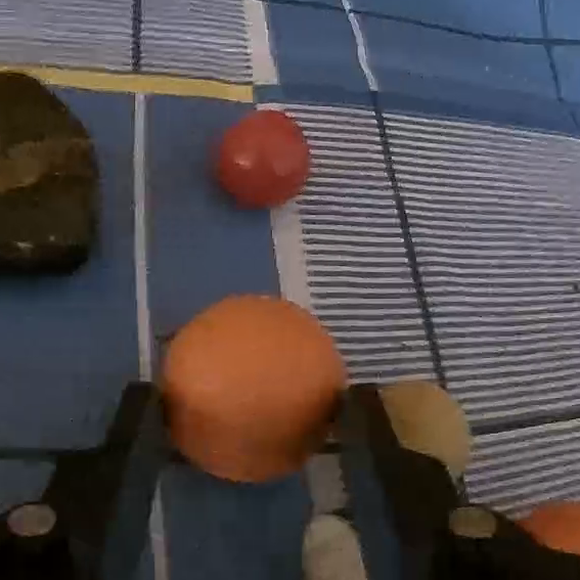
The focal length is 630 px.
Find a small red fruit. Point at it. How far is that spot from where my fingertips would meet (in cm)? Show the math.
Where the fingertips would meet: pixel (246, 398), depth ~ 13.1 cm
Small red fruit: pixel (264, 158), depth ~ 16.3 cm
Ahead = object depth - fingertip depth = 16.3 - 13.1 = 3.2 cm
Right of the fingertips ~ 0.5 cm
Down from the fingertips ~ -5.5 cm
Straight-line distance = sqrt(ahead**2 + right**2 + down**2) = sqrt(3.2**2 + 0.5**2 + (-5.5)**2) = 6.4 cm
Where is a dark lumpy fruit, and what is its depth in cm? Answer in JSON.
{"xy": [5, 178], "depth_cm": 13.2}
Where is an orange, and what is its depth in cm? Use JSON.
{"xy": [254, 372], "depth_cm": 11.5}
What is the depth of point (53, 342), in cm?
14.2
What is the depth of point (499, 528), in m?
0.073
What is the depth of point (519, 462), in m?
0.153
